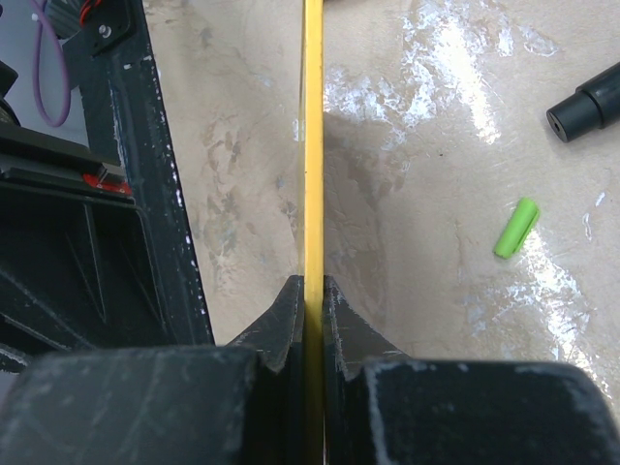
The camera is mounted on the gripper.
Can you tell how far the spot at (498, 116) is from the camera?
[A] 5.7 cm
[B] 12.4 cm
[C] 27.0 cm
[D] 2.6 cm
C
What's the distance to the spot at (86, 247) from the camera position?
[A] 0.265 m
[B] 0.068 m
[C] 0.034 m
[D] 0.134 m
D
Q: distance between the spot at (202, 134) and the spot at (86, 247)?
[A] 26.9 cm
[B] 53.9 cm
A
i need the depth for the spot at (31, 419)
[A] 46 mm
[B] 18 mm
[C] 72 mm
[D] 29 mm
D
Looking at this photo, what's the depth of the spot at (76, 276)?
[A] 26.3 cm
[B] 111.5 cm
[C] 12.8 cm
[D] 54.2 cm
C
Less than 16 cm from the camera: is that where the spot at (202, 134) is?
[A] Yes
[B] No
B
